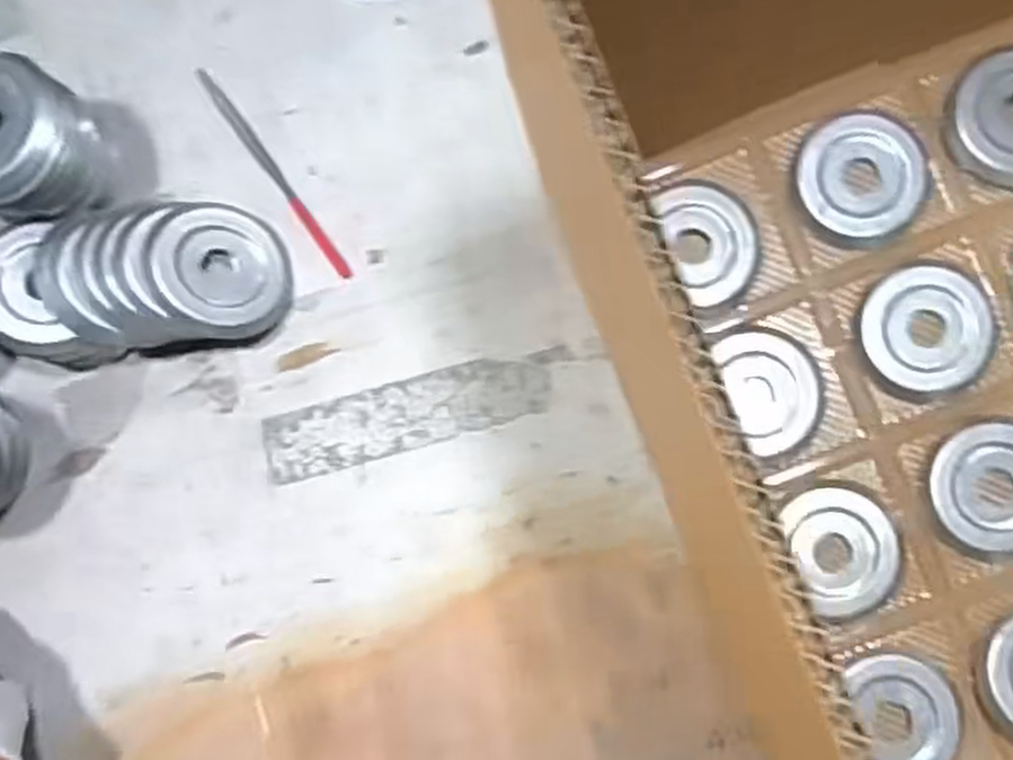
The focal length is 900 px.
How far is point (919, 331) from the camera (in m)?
0.528
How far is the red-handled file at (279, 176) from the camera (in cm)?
58.1
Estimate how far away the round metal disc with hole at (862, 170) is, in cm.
53.5
